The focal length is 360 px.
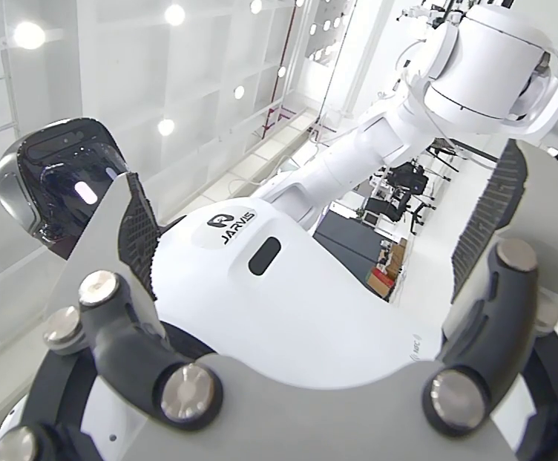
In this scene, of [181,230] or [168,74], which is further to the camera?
[168,74]

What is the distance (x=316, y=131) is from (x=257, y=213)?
696.3 centimetres

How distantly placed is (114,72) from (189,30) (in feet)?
3.96

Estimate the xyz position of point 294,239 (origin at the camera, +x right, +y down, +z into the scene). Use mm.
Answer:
(17, 12, 523)

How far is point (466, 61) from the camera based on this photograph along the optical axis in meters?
0.27

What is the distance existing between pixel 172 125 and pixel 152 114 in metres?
0.47

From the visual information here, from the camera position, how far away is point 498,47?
246mm

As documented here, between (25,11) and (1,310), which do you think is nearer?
(25,11)

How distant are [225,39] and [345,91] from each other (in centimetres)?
246.3

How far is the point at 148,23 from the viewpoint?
4290 mm

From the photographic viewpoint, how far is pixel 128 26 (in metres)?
4.11

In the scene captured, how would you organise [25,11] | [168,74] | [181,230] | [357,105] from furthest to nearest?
[357,105] → [168,74] → [25,11] → [181,230]

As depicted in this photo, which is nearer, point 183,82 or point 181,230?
point 181,230

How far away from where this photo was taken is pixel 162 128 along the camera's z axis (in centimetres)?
554.6

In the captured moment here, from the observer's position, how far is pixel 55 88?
13.762ft

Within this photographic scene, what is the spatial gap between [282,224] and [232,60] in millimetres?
6123

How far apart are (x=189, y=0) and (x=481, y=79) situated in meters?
5.40

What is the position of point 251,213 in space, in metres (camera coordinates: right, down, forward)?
(-0.044, -0.024, 0.525)

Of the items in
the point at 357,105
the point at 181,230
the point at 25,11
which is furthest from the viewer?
the point at 357,105

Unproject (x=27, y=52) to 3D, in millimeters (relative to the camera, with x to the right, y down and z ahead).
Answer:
(-2665, -1841, 3714)

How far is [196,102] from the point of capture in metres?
5.75

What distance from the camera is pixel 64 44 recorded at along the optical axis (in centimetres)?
386.3

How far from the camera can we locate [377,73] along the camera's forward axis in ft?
20.19
